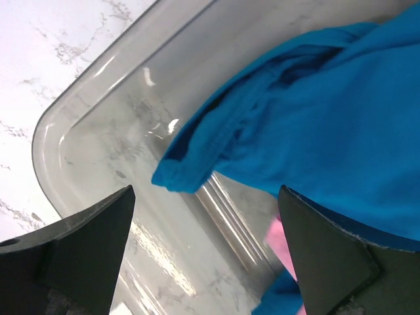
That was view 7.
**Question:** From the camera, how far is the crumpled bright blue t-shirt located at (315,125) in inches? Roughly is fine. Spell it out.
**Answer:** seven inches

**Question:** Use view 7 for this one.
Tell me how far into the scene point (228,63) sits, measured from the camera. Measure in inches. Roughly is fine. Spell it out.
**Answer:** eight inches

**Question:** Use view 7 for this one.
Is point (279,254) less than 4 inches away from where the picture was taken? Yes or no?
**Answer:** no

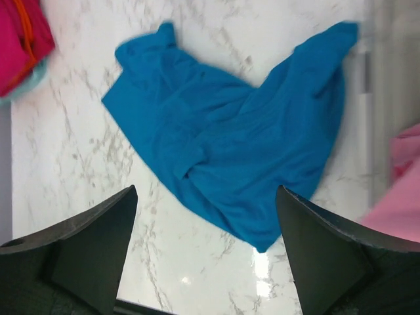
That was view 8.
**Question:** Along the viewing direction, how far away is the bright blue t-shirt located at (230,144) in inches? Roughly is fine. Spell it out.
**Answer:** thirteen inches

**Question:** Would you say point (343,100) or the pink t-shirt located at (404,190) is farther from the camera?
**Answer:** point (343,100)

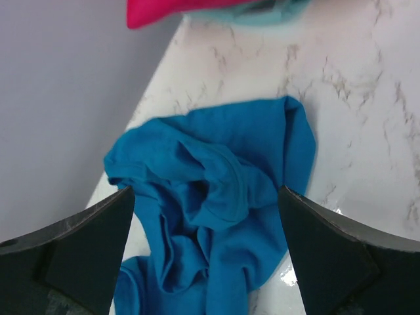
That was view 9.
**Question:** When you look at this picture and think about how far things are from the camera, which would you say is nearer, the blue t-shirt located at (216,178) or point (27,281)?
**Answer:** point (27,281)

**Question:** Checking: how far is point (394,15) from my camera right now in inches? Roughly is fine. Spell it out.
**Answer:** seven inches

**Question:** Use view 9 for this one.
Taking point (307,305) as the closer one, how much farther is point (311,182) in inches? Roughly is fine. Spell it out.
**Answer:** four inches

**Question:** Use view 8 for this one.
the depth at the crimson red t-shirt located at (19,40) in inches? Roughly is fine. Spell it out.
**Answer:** twenty-two inches

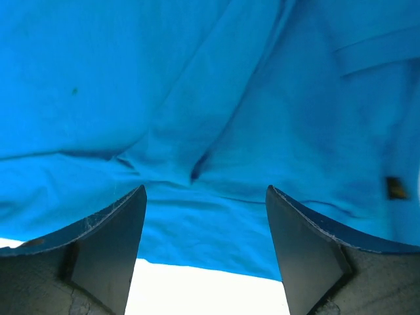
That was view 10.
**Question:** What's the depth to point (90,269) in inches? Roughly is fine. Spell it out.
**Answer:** three inches

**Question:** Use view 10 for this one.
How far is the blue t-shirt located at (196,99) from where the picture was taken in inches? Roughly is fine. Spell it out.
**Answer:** seven inches

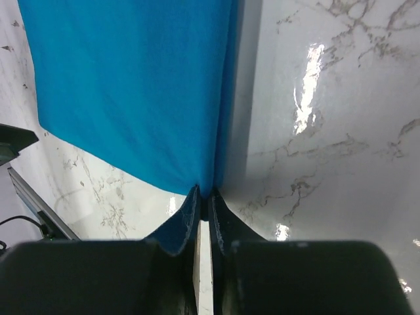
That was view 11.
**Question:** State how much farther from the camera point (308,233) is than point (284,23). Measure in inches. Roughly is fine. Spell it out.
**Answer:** one inch

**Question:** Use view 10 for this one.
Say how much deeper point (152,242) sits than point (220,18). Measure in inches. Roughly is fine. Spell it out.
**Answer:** three inches

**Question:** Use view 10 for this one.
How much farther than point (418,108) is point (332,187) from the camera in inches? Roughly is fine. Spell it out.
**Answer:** one inch

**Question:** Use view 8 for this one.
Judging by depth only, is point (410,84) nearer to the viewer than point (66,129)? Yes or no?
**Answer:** yes

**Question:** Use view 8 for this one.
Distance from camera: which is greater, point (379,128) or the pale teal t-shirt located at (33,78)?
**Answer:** the pale teal t-shirt located at (33,78)

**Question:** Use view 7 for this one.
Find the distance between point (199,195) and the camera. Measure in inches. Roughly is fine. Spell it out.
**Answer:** nine inches

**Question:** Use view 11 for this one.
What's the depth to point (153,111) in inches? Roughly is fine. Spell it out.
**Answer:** six inches

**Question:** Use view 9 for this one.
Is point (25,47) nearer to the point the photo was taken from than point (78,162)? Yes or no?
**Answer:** yes

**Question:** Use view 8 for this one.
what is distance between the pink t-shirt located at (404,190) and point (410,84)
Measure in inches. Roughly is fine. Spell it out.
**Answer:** six inches

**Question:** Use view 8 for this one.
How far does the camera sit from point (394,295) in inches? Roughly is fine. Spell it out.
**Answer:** two inches

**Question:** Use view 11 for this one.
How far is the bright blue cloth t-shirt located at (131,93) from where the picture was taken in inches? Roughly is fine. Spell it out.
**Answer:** six inches

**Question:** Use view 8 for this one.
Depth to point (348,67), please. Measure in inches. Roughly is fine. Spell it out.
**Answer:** twelve inches

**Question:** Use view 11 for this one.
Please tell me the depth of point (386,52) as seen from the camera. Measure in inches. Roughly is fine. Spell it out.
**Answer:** three inches

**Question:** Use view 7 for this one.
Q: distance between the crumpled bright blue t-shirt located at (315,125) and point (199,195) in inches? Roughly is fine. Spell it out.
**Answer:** five inches

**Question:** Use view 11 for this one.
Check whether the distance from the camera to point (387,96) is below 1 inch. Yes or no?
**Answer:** no

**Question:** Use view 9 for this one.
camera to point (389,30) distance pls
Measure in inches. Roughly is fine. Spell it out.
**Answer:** eight inches

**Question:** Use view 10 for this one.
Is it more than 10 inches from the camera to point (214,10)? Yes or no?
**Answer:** no

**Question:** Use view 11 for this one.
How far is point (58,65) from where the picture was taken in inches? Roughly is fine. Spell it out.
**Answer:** eight inches

